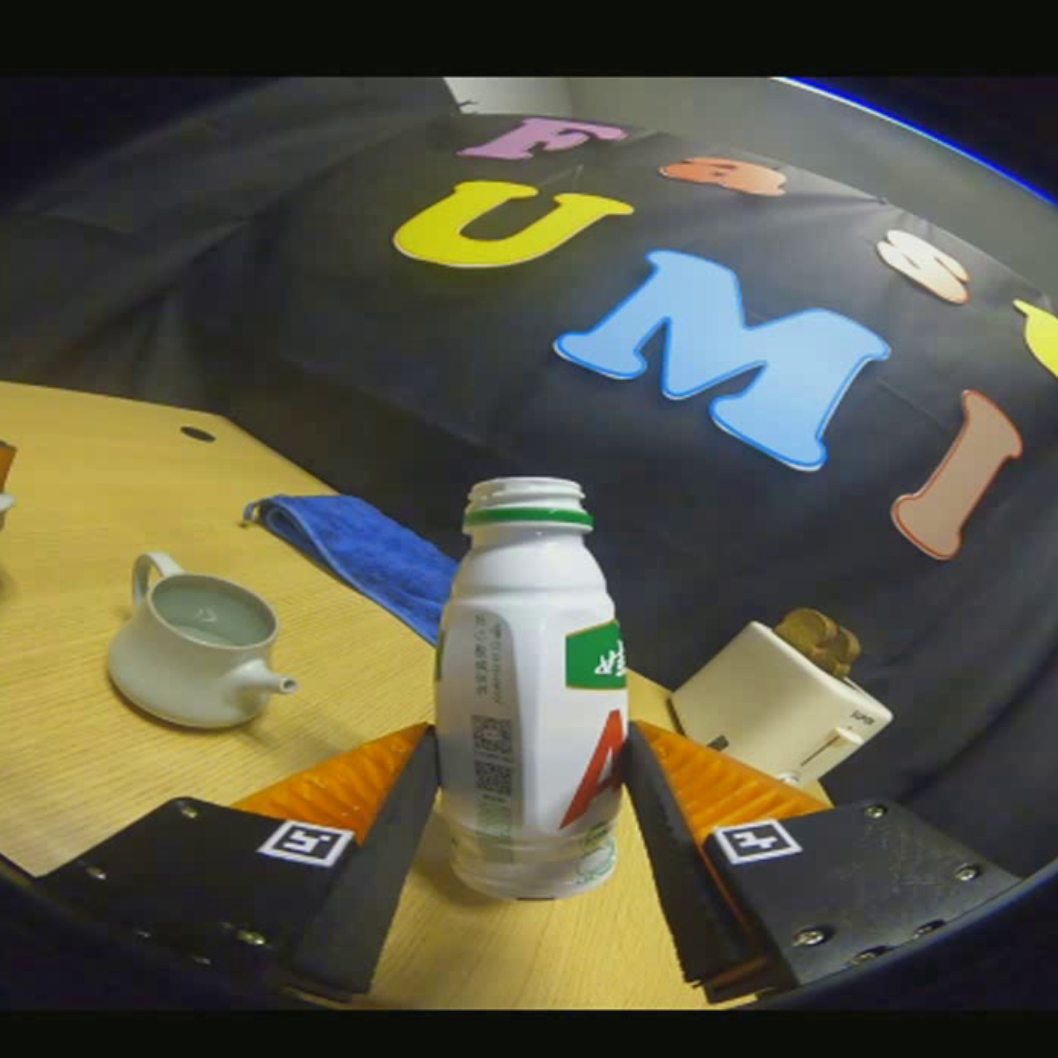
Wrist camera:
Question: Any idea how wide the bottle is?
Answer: Roughly 52 mm.

